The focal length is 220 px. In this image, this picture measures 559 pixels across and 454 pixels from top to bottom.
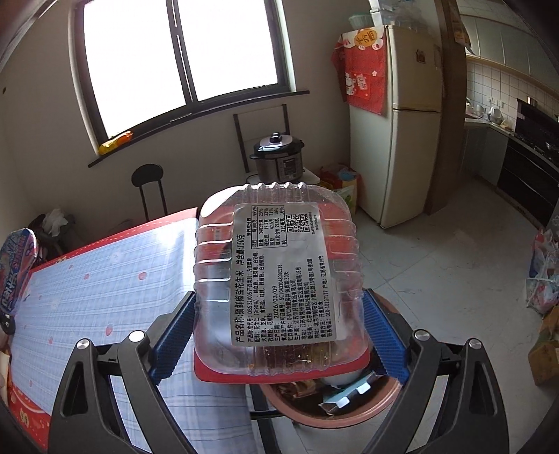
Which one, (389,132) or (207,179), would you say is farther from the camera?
(207,179)

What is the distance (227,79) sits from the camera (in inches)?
46.10

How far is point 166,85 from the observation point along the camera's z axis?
40.41 inches

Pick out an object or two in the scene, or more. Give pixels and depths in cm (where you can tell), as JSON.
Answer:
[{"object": "wrapper", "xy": [16, 269]}, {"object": "clear plastic food tray", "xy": [280, 272]}, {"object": "brown bin", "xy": [349, 402], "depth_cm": 26.5}]

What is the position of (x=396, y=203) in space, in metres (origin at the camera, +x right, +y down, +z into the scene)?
(0.798, -0.195, 1.289)

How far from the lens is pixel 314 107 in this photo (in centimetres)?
132.9

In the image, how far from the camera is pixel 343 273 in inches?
4.20

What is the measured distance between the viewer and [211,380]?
3.56 inches

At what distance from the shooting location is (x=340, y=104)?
1354mm

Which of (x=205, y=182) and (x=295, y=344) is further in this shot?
(x=205, y=182)

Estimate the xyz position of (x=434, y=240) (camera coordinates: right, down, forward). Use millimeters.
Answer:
(1147, 59, 1275)

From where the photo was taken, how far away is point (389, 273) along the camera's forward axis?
1.162 m

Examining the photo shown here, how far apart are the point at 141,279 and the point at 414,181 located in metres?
1.545

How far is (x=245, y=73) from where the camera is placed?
1186 millimetres

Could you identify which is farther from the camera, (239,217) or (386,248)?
(386,248)

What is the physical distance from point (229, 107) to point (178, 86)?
0.411m

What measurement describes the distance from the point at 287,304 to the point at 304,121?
1.528 meters

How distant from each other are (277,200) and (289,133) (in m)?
1.434
